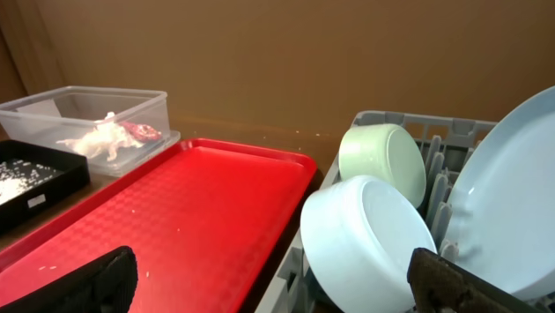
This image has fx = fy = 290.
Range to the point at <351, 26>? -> About 532 millimeters
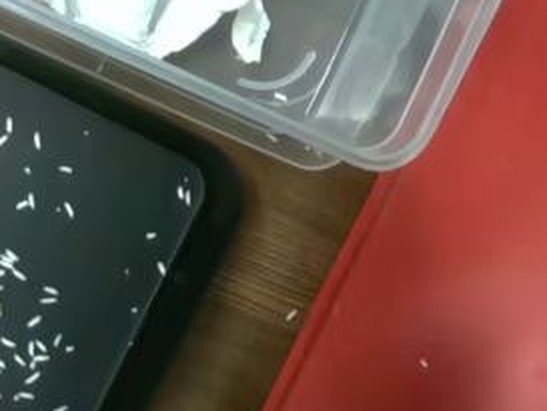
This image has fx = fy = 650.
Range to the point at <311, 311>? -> About 322 millimeters
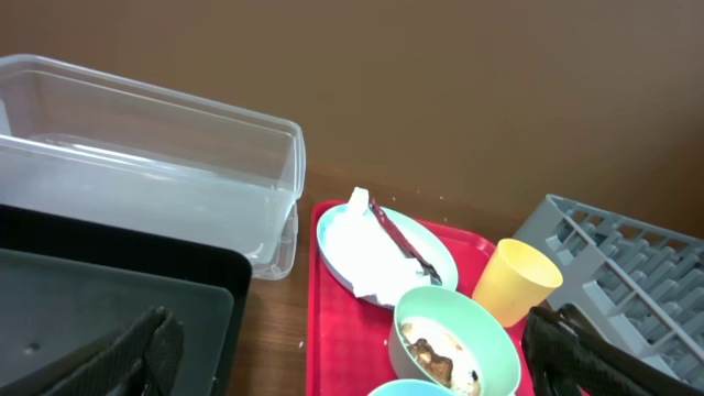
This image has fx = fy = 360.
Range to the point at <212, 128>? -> About 452 millimeters
